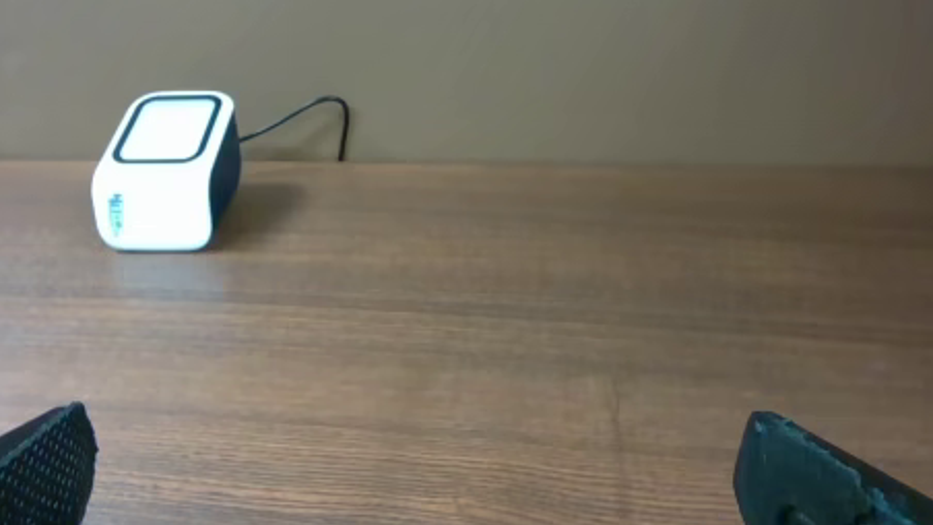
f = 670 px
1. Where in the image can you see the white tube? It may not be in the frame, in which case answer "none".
none
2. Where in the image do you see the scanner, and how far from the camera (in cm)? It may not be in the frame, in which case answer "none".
x=168, y=170, 49 cm
